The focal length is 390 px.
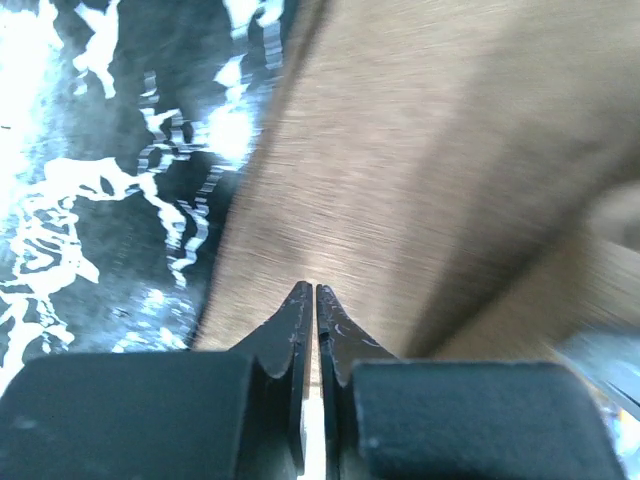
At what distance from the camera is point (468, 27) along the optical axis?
147 mm

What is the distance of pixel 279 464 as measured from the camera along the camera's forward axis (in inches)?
2.37

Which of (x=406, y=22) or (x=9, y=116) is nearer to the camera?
(x=9, y=116)

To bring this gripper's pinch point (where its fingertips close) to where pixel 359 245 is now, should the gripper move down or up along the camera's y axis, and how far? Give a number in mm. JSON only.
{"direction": "up", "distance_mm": 19}

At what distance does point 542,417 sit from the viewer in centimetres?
3.1

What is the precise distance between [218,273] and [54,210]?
0.057 metres

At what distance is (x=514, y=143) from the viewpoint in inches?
7.00

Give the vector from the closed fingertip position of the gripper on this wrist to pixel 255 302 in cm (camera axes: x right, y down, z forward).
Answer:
(-2.5, 0.5, 1.1)

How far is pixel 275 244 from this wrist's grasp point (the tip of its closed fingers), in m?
0.025

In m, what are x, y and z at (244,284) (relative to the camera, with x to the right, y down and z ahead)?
(-0.031, 0.016, 0.155)

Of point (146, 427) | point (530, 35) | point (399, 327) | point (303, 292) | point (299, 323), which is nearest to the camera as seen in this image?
point (146, 427)

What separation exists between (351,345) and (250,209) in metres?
0.074

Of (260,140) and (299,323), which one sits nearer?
(299,323)

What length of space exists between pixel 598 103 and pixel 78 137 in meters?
0.216

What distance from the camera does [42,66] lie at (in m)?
0.104

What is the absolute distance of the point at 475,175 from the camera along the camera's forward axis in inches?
6.97

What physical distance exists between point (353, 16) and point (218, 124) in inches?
2.30

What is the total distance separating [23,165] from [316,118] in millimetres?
91

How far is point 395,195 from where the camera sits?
16.5 centimetres

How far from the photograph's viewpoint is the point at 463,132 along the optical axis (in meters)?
0.166

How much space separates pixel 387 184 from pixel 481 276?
7.7cm

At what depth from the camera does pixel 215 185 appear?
5.33 inches

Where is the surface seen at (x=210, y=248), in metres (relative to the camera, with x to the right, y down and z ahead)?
(-0.041, 0.002, 0.144)

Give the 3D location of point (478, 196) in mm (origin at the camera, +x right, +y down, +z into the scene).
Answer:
(74, -22, 182)

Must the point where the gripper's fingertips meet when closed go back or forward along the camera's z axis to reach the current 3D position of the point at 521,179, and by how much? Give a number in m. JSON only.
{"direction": "forward", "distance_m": 0.037}

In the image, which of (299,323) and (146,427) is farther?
(299,323)

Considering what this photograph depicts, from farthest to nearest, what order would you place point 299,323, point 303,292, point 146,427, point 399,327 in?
1. point 399,327
2. point 303,292
3. point 299,323
4. point 146,427
